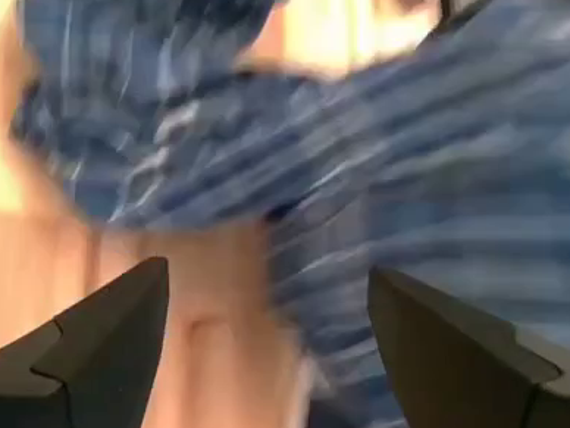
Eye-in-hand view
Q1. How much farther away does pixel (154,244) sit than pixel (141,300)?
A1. approximately 23.1 centimetres

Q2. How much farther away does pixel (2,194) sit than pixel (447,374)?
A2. approximately 18.0 centimetres

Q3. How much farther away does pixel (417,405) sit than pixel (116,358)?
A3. approximately 2.1 centimetres

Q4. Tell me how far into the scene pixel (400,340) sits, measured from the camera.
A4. approximately 9.5 centimetres

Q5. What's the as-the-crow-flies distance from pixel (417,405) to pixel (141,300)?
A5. approximately 5.3 centimetres

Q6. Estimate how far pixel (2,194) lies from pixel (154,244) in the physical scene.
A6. approximately 9.8 centimetres

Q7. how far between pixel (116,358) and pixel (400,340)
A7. approximately 5.4 centimetres

